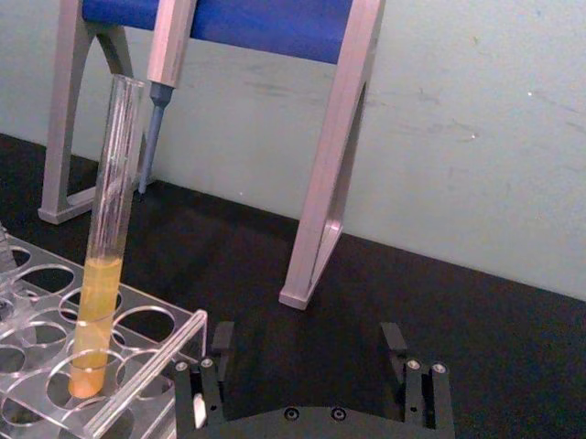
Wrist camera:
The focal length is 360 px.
Work out which of the surface at (173,253) and the surface at (298,369) is closer to the camera. Format: JSON
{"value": "surface at (298,369)"}
How far does the camera sit from the surface at (242,377) in cm? A rough figure will do. Format: JSON
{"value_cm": 25}
Please estimate how far the surface at (139,33) lies from the surface at (173,253). Use cm. A rough figure will do. Format: JSON
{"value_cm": 31}
For this image, determine the depth of the surface at (504,17). Use cm. A rough figure will do. Format: JSON
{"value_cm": 34}
Guess how far the surface at (139,33) is from the lens. Use cm. A rough figure will do. Format: JSON
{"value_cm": 47}
